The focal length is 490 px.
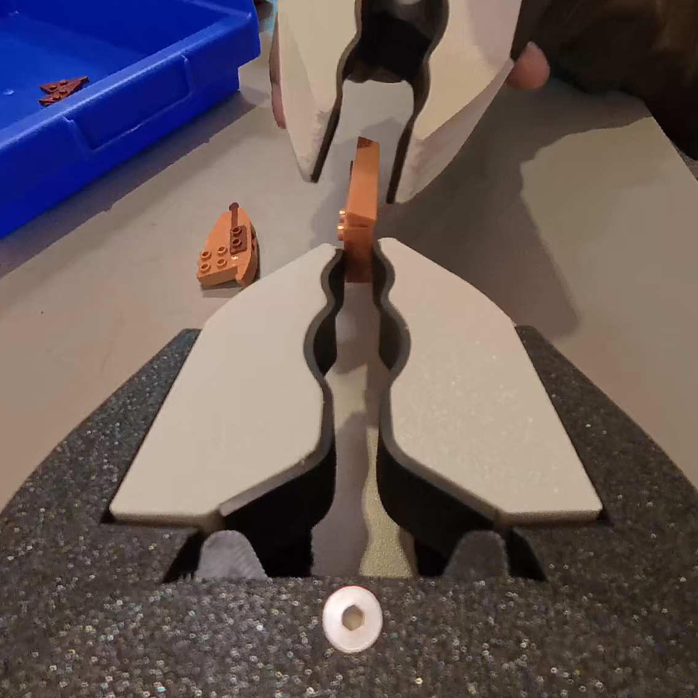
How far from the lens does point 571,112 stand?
0.30 meters

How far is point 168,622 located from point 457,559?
32mm

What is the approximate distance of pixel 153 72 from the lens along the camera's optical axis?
0.811 feet

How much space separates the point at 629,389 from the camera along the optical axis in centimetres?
19.3

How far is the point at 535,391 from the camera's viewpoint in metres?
0.08

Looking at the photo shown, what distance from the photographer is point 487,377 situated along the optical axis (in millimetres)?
85

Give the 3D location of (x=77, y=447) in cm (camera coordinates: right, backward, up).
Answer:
(-3.9, -7.5, -1.4)

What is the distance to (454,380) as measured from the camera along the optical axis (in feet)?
0.28

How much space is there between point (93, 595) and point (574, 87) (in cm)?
37.7

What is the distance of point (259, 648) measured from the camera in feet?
0.17

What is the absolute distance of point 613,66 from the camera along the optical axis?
0.871ft

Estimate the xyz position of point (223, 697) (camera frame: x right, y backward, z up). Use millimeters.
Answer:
(-11, -49, -31)

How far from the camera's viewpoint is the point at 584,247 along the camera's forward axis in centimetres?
23.6

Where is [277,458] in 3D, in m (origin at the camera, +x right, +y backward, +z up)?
(-0.010, -0.073, -0.015)
